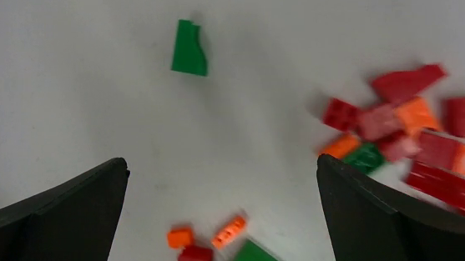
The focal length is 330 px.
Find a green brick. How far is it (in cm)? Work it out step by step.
Position in the image: (367, 159)
Edges: (356, 149), (372, 171)
Apparent size = sqrt((372 - 356)^2 + (171 - 149)^2) = 27 px
Physical size: about 1.6 cm
Depth = focal length * physical size / apparent size = 330 * 1.6 / 27 = 19.6 cm
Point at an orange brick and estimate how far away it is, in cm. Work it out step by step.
Position in the image: (179, 237)
Edges: (168, 239), (193, 235)
Apparent size = sqrt((193 - 168)^2 + (239 - 235)^2) = 25 px
Physical size: about 1.7 cm
Depth = focal length * physical size / apparent size = 330 * 1.7 / 25 = 22.4 cm
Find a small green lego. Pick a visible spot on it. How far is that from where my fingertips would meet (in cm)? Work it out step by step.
Where the fingertips would meet: pixel (221, 163), depth: about 14.9 cm
Small green lego: pixel (189, 60), depth: about 20.2 cm
Ahead = object depth - fingertip depth = 20.2 - 14.9 = 5.3 cm
Right of the fingertips: about -2.1 cm
Down from the fingertips: about -5.6 cm
Straight-line distance = sqrt(ahead^2 + right^2 + down^2) = sqrt(5.3^2 + (-2.1)^2 + (-5.6)^2) = 8.0 cm
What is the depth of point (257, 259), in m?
0.208
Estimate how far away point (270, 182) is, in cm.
21.2
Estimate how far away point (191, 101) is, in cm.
21.9
